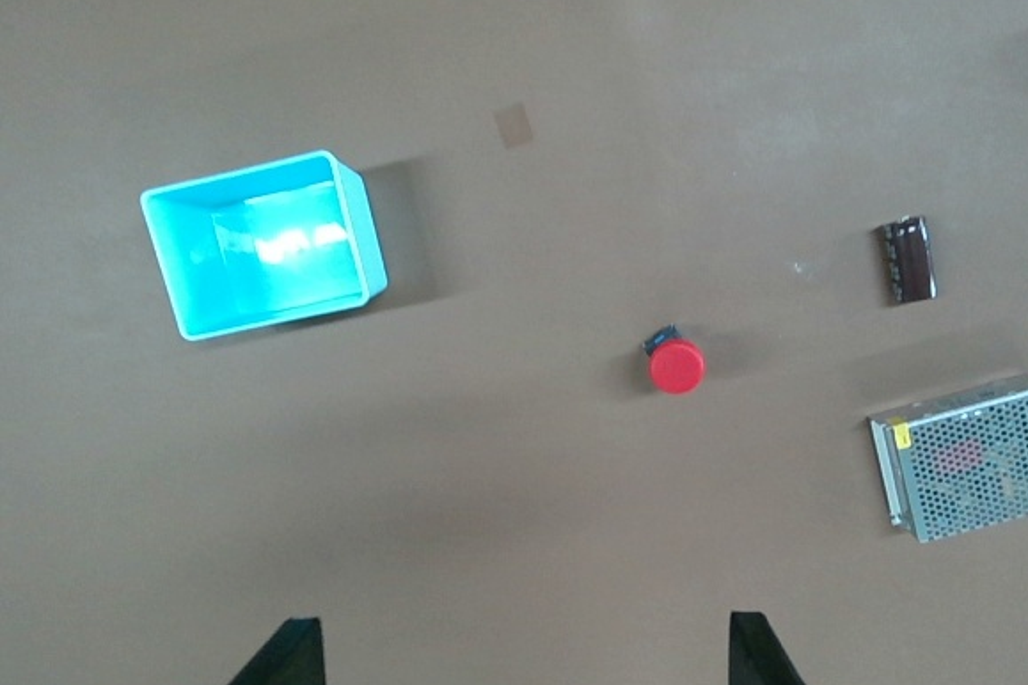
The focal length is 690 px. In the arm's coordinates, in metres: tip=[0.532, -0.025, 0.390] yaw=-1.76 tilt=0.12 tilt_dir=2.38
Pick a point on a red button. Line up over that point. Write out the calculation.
Red button: pixel (677, 364)
Spot straight below the gripper: (593, 355)
Error right in the image ≈ 0.062 m
Error up in the image ≈ 0.005 m
Image right, in the arm's axes = (cos(yaw), sin(yaw)) = (cos(-1.76), sin(-1.76)) = (-0.188, -0.982)
Image up, in the arm's axes = (-sin(yaw), cos(yaw)) = (0.982, -0.188)
Move = error right * image right + error up * image up = 0.062 * (-0.188, -0.982) + 0.005 * (0.982, -0.188) = (-0.007, -0.062) m
New position = tip + move = (0.532, -0.025) + (-0.007, -0.062) = (0.525, -0.087) m
Length of the move = sqrt((-0.007)^2 + (-0.062)^2) = 0.062 m
Lined up already (within 0.02 m)? 0.062 >= 0.02, so no
